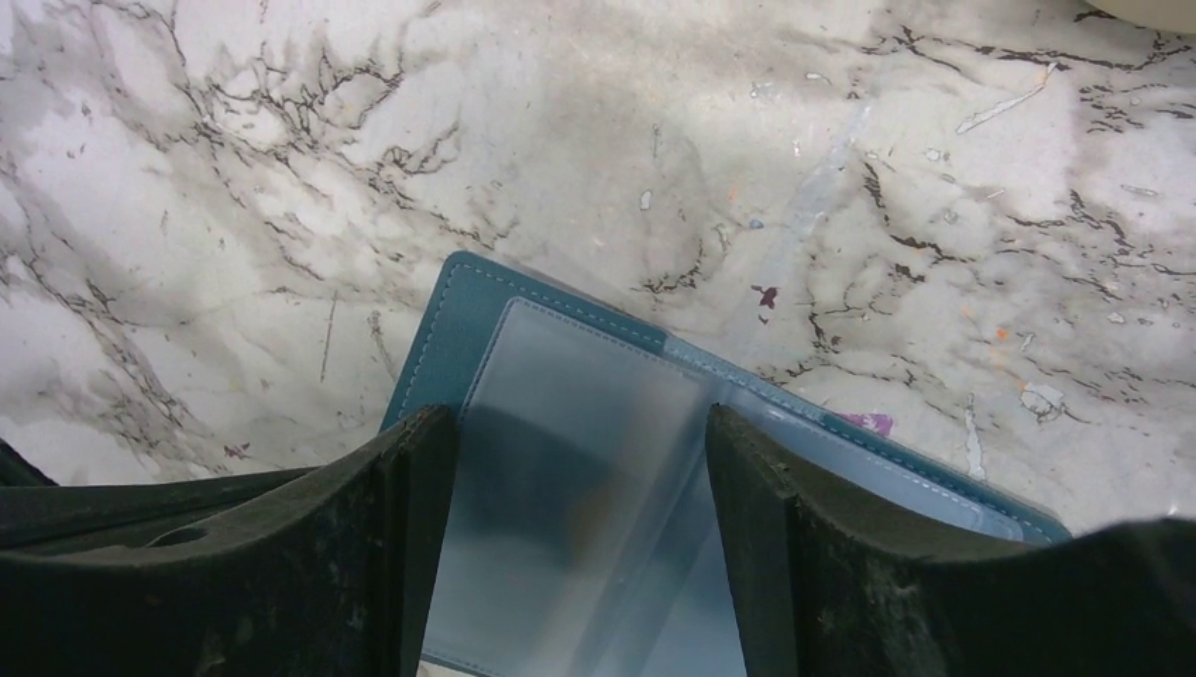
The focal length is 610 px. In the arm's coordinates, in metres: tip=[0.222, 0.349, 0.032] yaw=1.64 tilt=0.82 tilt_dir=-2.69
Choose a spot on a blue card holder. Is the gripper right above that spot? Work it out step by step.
Blue card holder: at (583, 593)
Spot straight below the gripper: (593, 411)
Gap right in the image: about -0.005 m
Gap up in the image: about -0.053 m
Image right, in the arm's axes = (cos(yaw), sin(yaw)) = (cos(1.64), sin(1.64)) = (-0.069, 0.998)
Image up, in the arm's axes = (-sin(yaw), cos(yaw)) = (-0.998, -0.069)
Move = gap right * image right + gap up * image up = -0.005 * (-0.069, 0.998) + (-0.053) * (-0.998, -0.069) = (0.053, -0.001) m
New position = tip + move = (0.222, 0.349) + (0.053, -0.001) = (0.275, 0.348) m
Distance to move = sqrt(0.053^2 + (-0.001)^2) = 0.053 m
Lined up (within 0.02 m)? 0.053 >= 0.02, so no
